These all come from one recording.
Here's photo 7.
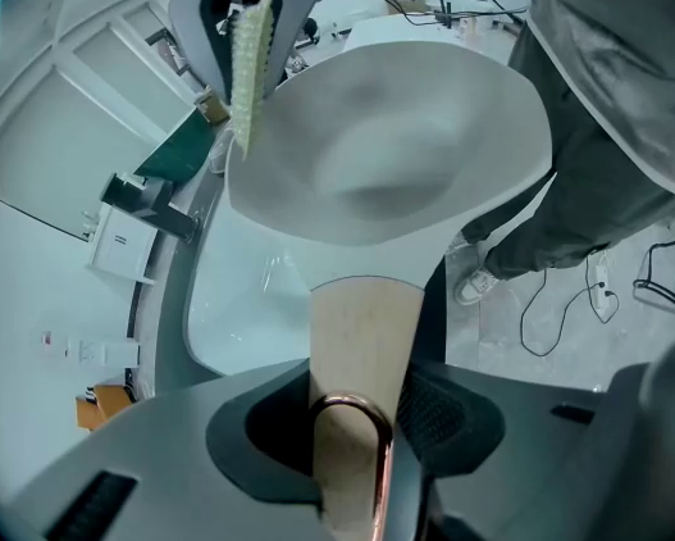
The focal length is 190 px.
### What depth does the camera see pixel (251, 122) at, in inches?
~3.7 inches.

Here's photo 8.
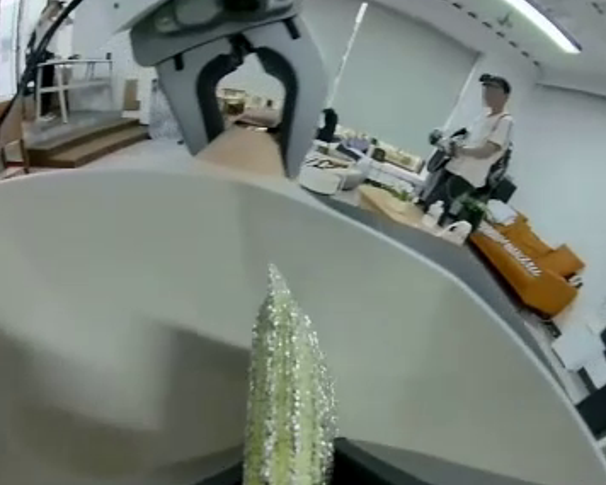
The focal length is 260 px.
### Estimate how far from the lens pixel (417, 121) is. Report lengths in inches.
~153.0 inches.

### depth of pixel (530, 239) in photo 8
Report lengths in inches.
~102.2 inches.

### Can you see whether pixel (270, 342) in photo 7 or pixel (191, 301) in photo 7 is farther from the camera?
Pixel (191, 301) in photo 7.

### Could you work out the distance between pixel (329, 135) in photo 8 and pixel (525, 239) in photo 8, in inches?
~118.6 inches.

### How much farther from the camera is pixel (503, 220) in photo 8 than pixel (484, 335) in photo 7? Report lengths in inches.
91.8 inches.

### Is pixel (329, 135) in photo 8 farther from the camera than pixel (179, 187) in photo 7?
Yep.

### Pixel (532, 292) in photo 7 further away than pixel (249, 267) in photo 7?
Yep.

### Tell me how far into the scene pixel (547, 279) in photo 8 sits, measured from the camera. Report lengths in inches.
~76.8 inches.

